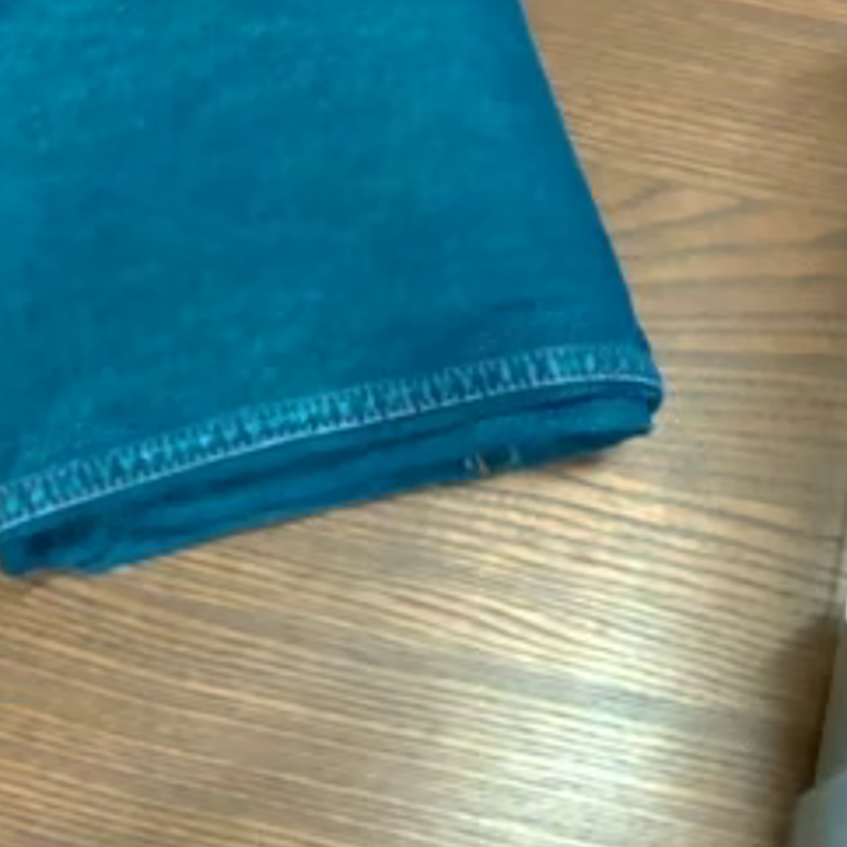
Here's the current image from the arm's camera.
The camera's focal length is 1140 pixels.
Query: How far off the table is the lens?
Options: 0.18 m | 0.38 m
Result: 0.38 m
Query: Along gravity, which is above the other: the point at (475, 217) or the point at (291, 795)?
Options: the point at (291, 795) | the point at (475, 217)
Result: the point at (475, 217)
